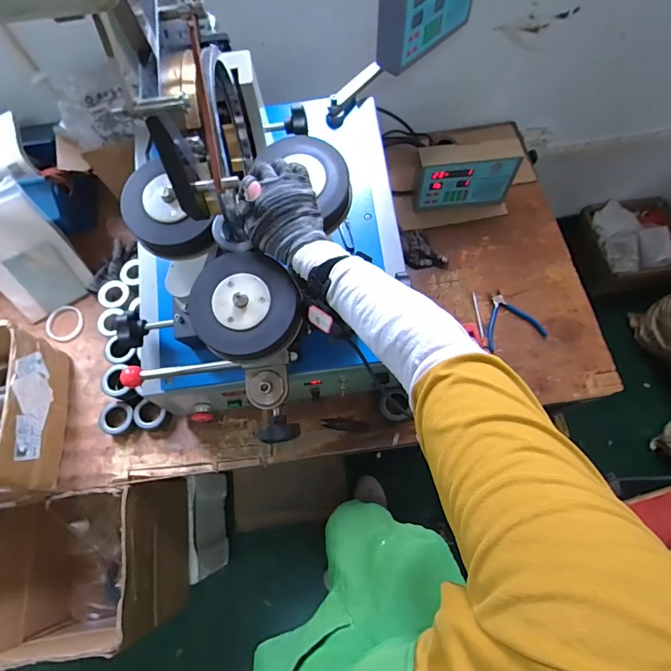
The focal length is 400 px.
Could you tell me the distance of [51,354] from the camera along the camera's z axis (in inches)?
33.43

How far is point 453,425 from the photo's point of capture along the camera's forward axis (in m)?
0.262

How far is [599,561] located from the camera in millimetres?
162

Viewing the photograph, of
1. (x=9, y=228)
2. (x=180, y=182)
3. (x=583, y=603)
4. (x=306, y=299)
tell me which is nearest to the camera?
(x=583, y=603)

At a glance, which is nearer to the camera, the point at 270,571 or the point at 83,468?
the point at 83,468

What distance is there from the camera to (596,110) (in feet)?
3.510

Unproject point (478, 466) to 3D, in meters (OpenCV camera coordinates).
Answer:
(0.083, 0.076, 0.232)

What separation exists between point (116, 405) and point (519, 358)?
2.829 ft

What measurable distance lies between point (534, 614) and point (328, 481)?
1305mm

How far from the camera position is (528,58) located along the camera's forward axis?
950 mm

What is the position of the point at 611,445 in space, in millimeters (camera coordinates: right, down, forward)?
(1013, 402, 1465)

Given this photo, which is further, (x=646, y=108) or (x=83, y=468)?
(x=646, y=108)

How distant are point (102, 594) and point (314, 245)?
1100 mm

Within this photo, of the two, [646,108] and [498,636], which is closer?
[498,636]

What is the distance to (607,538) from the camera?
0.558 feet

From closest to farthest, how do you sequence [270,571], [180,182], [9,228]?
1. [180,182]
2. [9,228]
3. [270,571]

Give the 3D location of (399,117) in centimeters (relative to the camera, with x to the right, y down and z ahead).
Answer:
(16.2, -54.8, 100.5)

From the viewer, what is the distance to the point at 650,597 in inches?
5.91

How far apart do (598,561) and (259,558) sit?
1.378 m

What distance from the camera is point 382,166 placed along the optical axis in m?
0.782

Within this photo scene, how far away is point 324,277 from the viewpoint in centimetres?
43.6

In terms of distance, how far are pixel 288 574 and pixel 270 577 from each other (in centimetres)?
6.0

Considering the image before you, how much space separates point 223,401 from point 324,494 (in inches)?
30.36
